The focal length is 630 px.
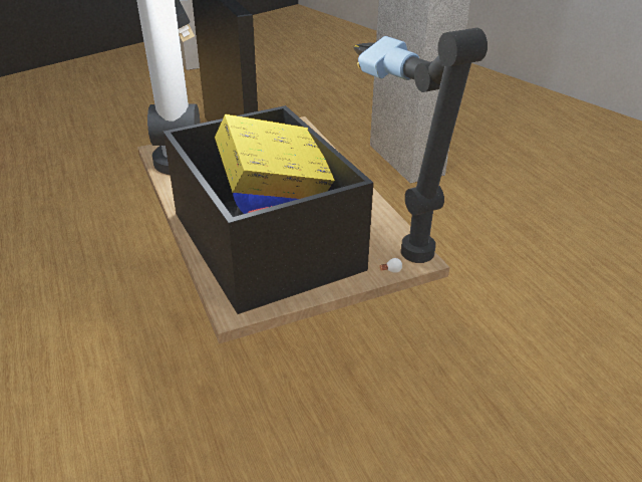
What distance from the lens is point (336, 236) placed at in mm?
1254

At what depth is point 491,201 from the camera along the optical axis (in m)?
2.73

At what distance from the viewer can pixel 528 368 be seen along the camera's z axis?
1.96 m

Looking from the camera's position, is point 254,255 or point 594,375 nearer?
point 254,255

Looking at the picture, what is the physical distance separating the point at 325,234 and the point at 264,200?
0.744 ft

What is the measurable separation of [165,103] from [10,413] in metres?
1.00

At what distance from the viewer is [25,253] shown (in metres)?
2.41

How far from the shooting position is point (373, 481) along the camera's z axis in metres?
1.64

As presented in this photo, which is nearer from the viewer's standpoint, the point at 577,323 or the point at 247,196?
the point at 247,196

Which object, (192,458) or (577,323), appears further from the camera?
(577,323)

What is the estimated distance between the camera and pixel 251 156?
1251mm

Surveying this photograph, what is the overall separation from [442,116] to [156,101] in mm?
775

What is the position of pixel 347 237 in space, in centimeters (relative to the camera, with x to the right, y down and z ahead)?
(5.3, -0.7, 127.0)

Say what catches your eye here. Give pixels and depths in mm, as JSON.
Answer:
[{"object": "box", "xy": [271, 159], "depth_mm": 1274}]

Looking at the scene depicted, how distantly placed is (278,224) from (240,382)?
0.89 m

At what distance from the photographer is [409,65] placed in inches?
50.34

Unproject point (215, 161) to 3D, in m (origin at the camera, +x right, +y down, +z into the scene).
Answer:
(-0.250, -0.188, 1.482)

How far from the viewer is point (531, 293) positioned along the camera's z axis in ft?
7.37
